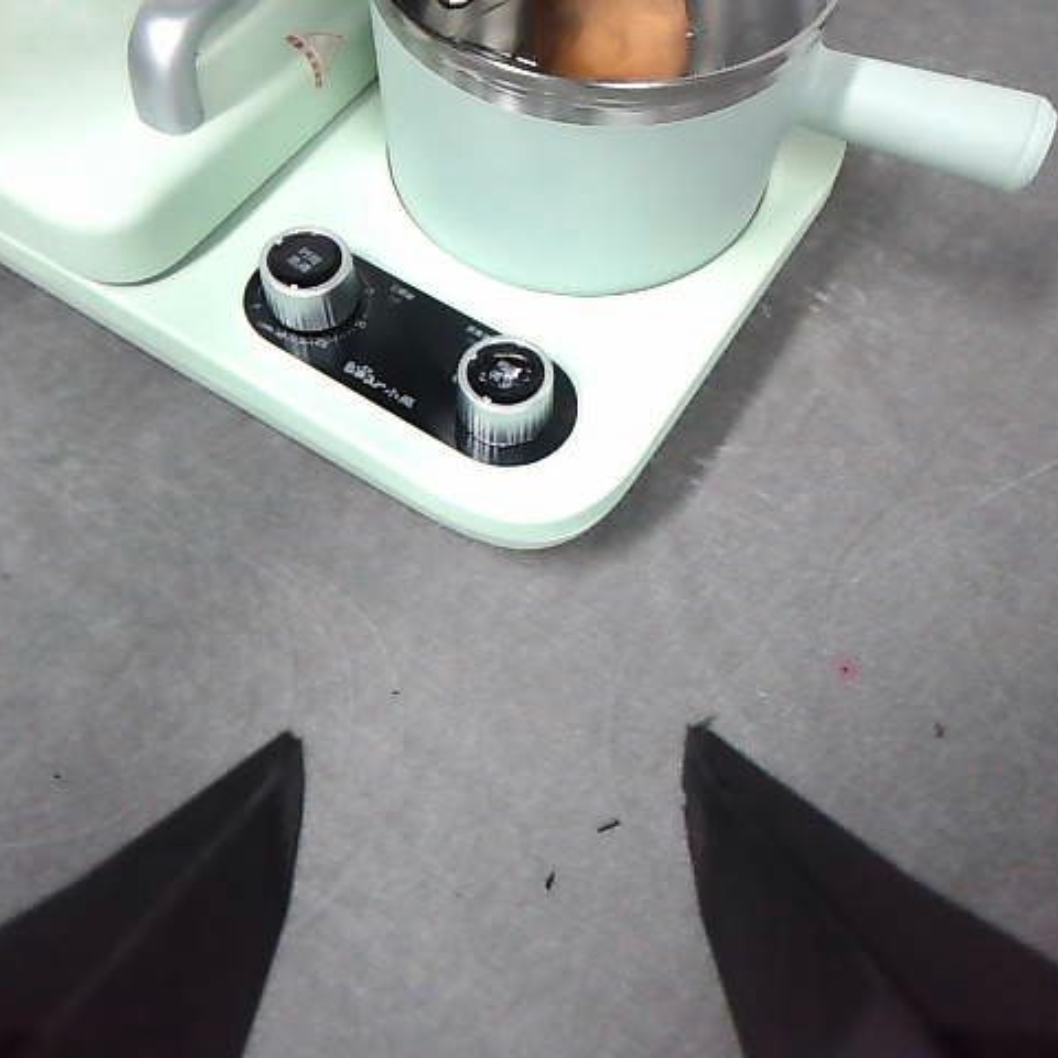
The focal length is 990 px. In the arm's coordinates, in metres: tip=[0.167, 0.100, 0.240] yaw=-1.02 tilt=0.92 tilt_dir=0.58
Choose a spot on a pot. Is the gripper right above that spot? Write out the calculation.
Pot: at (585, 188)
Going straight down, the gripper lands at: (513, 990)
Error right in the image ≈ 0.026 m
Error up in the image ≈ 0.226 m
Image right, in the arm's axes = (cos(yaw), sin(yaw)) = (cos(-1.02), sin(-1.02)) = (0.523, -0.852)
Image up, in the arm's axes = (-sin(yaw), cos(yaw)) = (0.852, 0.523)
Move = error right * image right + error up * image up = 0.026 * (0.523, -0.852) + 0.226 * (0.852, 0.523) = (0.206, 0.096) m
Target = tip + move = (0.167, 0.100) + (0.206, 0.096) = (0.373, 0.196) m
Length of the move = sqrt(0.206^2 + 0.096^2) = 0.227 m
Lined up (within 0.02 m)? 0.227 >= 0.02, so no
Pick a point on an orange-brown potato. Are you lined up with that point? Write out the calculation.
Orange-brown potato: at (616, 38)
Going straight down, the gripper lands at: (513, 990)
Error right in the image ≈ 0.037 m
Error up in the image ≈ 0.270 m
Image right, in the arm's axes = (cos(yaw), sin(yaw)) = (cos(-1.02), sin(-1.02)) = (0.523, -0.852)
Image up, in the arm's axes = (-sin(yaw), cos(yaw)) = (0.852, 0.523)
Move = error right * image right + error up * image up = 0.037 * (0.523, -0.852) + 0.270 * (0.852, 0.523) = (0.249, 0.110) m
Target = tip + move = (0.167, 0.100) + (0.249, 0.110) = (0.416, 0.210) m
Length of the move = sqrt(0.249^2 + 0.110^2) = 0.272 m
Lined up (within 0.02 m)? 0.272 >= 0.02, so no
